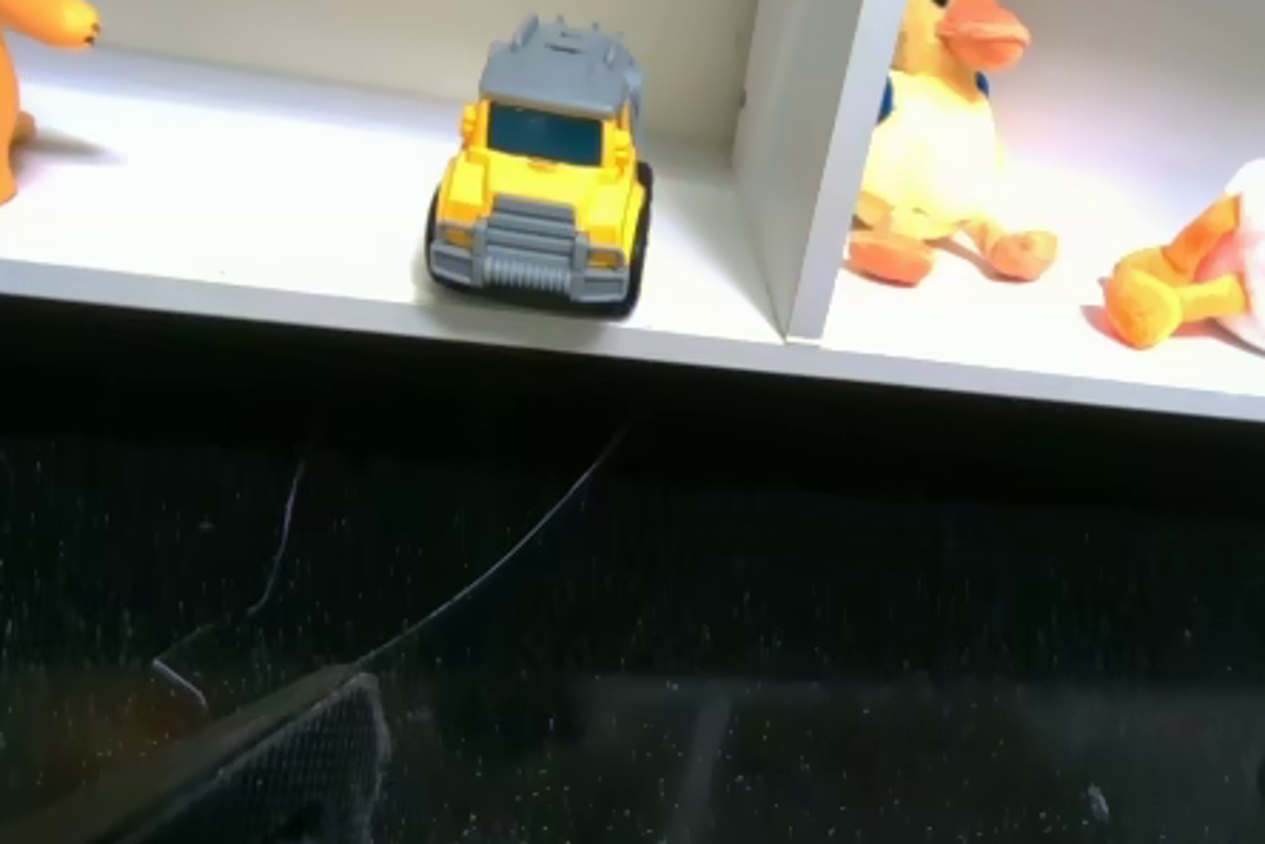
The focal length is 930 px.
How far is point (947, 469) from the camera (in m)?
0.423
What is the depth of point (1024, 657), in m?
0.335
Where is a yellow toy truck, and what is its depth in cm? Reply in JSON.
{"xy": [542, 172], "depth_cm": 26.0}
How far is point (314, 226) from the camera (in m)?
0.301
